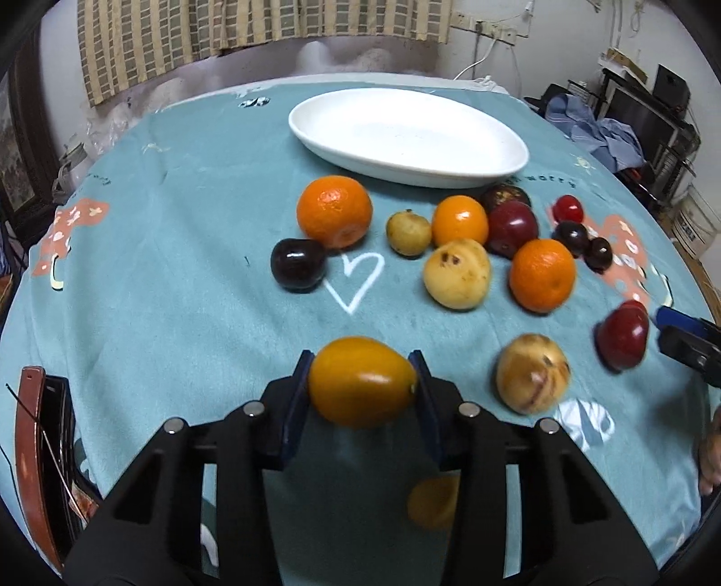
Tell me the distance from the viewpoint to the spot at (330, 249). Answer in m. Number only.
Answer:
0.173
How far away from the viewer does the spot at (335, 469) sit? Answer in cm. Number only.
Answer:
9.7
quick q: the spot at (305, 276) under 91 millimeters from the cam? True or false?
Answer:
false
